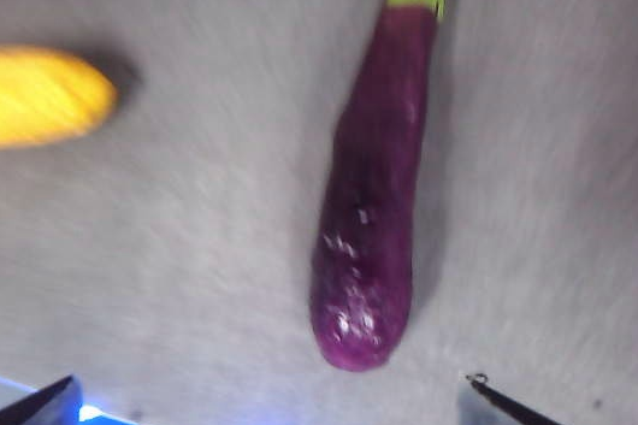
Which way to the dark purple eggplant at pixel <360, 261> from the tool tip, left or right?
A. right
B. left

A

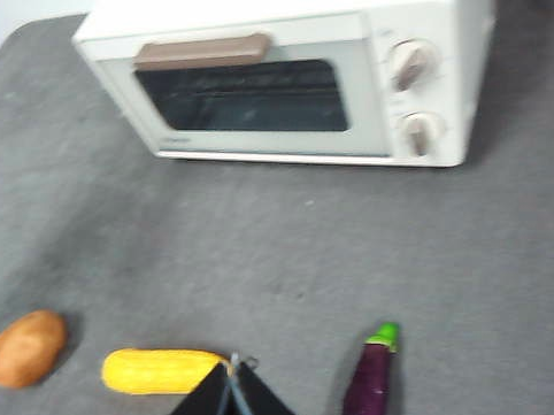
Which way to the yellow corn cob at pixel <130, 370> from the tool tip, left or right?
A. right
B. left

B

